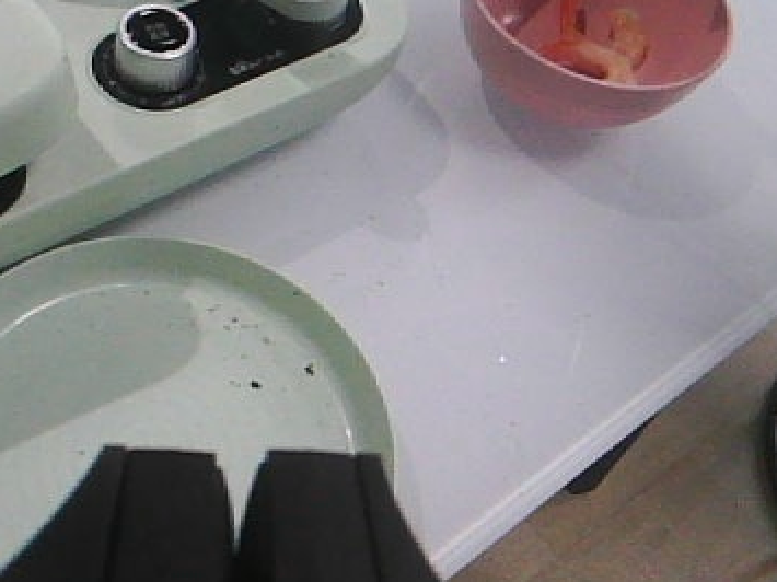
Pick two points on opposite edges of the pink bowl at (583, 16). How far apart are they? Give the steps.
Actual size: about 13.5 cm
Edges: (462, 16), (729, 16)
Size in the image = 729 - 462 = 267 px
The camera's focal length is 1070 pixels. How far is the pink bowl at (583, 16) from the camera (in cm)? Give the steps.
Depth = focal length * actual size / size in the image = 1070 * 13.5 / 267 = 54.1 cm
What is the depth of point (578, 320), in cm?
48.6
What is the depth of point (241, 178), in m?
0.504
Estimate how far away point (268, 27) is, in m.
0.477
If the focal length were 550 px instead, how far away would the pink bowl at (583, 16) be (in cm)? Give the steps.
Depth = focal length * actual size / size in the image = 550 * 13.5 / 267 = 27.8 cm
